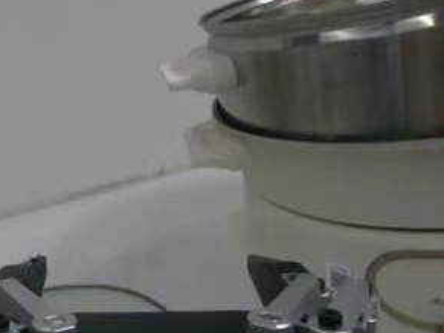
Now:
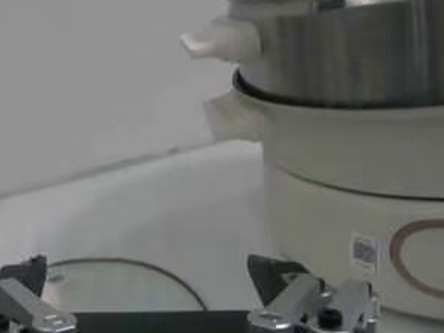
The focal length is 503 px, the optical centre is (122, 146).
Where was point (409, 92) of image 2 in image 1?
[378, 126]
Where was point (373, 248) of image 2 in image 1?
[349, 277]
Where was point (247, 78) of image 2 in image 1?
[226, 107]
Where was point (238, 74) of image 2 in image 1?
[218, 103]
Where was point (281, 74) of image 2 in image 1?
[256, 106]
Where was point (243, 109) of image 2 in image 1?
[222, 138]
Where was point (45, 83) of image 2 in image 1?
[31, 106]
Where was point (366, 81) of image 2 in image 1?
[337, 115]
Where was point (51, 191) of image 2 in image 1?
[38, 214]
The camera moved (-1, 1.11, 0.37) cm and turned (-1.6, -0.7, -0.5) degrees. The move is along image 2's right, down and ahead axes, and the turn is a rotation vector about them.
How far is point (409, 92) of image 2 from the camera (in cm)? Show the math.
Match in image 1: (378, 126)
Lens distortion: small
Corrected for the turn = (378, 126) rotated by (1.6, 0.7, 0.5) degrees = (386, 114)
Shift in x = 386 − 409 = -23 px
Pixels from centre = 386 − 122 = 264 px
Depth = (focal length × move right − pixels from centre × move ahead) ÷ shift = (503 × (-1) − 264 × 0.37) ÷ (-23) = (-503 − 97.68) ÷ (-23) = -600.68 ÷ (-23) = 26.1 cm
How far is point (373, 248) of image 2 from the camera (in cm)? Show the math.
Match in image 1: (349, 277)
Lens distortion: small
Corrected for the turn = (349, 277) rotated by (1.6, 0.7, 0.5) degrees = (354, 265)
Shift in x = 354 − 373 = -19 px
Pixels from centre = 354 − 122 = 232 px
Depth = (focal length × move right − pixels from centre × move ahead) ÷ shift = (503 × (-1) − 232 × 0.37) ÷ (-19) = (-503 − 85.84) ÷ (-19) = -588.84 ÷ (-19) = 31.0 cm
